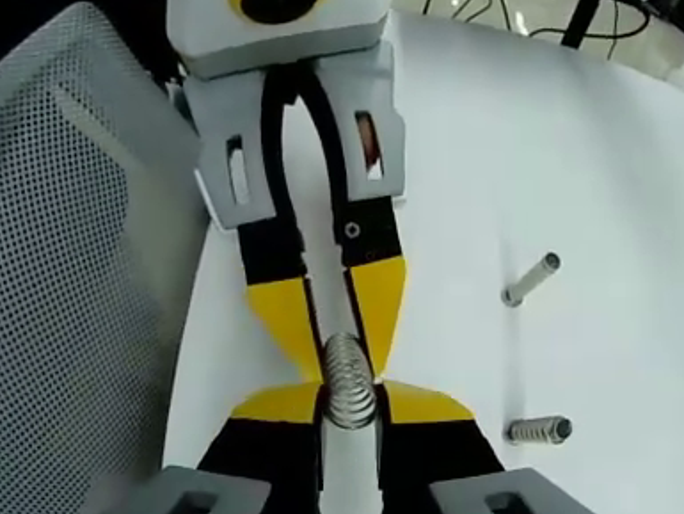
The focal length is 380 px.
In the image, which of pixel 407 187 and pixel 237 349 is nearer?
pixel 237 349

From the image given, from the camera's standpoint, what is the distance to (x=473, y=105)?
0.33 meters

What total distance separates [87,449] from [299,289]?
176 mm

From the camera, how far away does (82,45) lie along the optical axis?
15.3 centimetres

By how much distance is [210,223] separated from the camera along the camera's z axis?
26.3cm

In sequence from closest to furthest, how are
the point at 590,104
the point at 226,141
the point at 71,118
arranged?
the point at 226,141, the point at 71,118, the point at 590,104

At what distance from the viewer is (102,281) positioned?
198 millimetres

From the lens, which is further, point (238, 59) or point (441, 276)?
point (441, 276)

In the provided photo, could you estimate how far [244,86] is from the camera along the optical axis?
0.13 metres

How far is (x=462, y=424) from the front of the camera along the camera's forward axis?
82mm

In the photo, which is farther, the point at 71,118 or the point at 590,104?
the point at 590,104

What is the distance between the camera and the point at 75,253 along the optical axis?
0.587 feet

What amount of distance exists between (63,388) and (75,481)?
5.9 cm

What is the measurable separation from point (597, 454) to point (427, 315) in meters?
0.17

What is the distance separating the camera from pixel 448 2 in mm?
1702

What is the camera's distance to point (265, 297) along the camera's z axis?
0.433ft

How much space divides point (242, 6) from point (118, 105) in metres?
0.16

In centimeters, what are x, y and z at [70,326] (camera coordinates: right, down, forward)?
(-15.5, 4.4, 17.2)

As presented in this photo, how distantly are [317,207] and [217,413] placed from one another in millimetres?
157

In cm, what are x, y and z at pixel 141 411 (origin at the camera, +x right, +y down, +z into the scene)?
(-13.6, 10.9, 21.6)

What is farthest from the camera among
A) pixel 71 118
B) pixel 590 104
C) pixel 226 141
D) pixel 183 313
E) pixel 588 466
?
pixel 590 104

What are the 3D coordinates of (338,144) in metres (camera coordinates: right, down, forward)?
(-0.001, -0.041, 0.135)

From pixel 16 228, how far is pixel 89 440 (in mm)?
129
